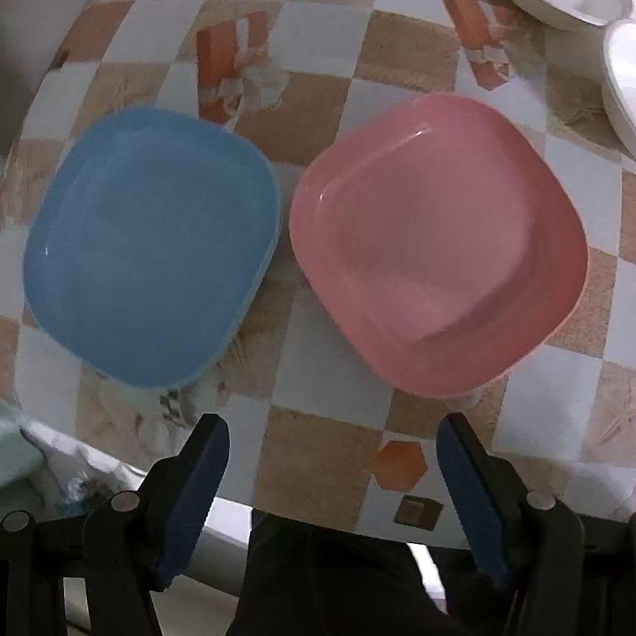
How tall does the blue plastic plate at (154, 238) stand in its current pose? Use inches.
1.2

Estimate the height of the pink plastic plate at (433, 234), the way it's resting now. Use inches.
0.9

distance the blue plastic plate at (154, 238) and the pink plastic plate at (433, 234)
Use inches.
6.1

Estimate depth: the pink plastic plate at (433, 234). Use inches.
8.1

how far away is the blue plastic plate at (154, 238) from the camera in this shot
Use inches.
8.1

